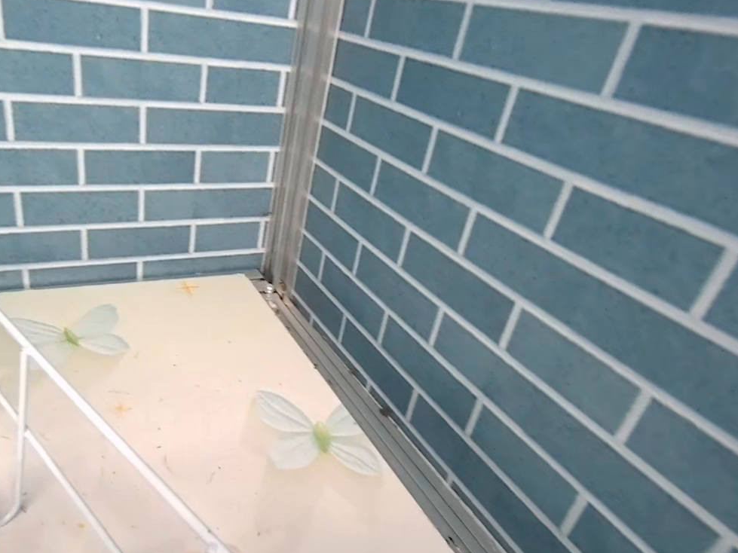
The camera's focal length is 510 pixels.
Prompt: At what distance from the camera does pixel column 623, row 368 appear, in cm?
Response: about 34.4 cm

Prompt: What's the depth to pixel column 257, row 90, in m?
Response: about 0.563 m

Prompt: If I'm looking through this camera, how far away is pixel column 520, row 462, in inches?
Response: about 15.9 in

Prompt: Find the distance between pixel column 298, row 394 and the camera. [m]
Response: about 0.441 m

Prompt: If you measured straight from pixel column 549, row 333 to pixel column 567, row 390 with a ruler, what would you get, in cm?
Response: about 3.6 cm

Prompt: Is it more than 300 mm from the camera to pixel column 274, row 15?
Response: yes

